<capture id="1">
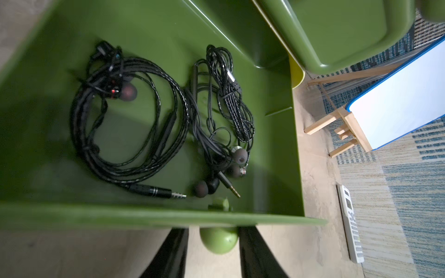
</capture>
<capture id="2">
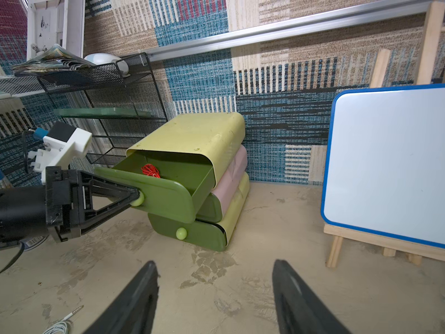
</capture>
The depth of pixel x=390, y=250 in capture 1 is 44 cm.
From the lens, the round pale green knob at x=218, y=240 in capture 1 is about 8 cm away.
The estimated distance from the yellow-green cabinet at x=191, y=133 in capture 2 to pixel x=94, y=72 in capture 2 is 32 cm.
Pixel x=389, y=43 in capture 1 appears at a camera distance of 12 cm.
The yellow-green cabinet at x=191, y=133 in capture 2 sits 39 cm from the camera.
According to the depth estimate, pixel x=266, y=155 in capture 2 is 60 cm from the camera.
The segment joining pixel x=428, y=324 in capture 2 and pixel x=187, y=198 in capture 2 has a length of 38 cm.
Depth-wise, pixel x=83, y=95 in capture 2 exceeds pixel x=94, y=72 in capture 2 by 23 cm.
